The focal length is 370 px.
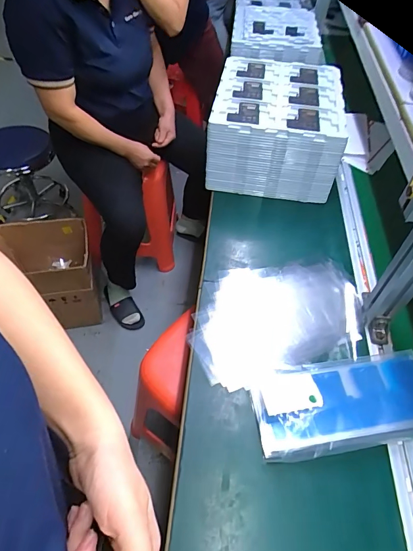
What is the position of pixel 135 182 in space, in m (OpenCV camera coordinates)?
(-0.206, -0.269, 1.069)

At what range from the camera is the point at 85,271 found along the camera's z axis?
1.194 meters

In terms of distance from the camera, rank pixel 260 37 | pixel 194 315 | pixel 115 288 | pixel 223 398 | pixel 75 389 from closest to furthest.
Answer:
pixel 75 389 → pixel 223 398 → pixel 194 315 → pixel 260 37 → pixel 115 288

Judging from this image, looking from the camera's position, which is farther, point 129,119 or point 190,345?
point 129,119

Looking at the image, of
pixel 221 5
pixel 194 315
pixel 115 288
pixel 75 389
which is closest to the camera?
pixel 75 389

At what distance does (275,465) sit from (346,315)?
284 mm

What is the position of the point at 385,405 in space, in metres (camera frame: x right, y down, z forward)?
(0.256, 0.185, 0.528)

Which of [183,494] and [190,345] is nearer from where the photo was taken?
[183,494]

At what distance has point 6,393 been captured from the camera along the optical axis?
0.649 ft

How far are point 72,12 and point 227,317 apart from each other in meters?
0.841

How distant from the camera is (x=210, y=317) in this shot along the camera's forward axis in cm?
65.3

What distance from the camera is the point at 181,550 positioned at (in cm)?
45.8

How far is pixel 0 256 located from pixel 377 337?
0.575 metres

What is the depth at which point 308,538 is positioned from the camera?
454mm

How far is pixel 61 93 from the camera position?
1006mm

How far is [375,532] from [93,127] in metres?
1.128

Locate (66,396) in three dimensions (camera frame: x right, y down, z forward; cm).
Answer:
(-11.3, 9.8, 29.9)

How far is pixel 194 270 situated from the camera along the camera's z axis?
1.547 m

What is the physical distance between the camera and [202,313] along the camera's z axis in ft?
2.152

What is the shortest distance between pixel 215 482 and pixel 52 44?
41.76 inches

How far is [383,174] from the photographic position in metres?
0.912

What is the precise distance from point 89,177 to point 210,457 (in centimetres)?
90.1

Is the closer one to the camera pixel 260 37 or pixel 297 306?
pixel 297 306
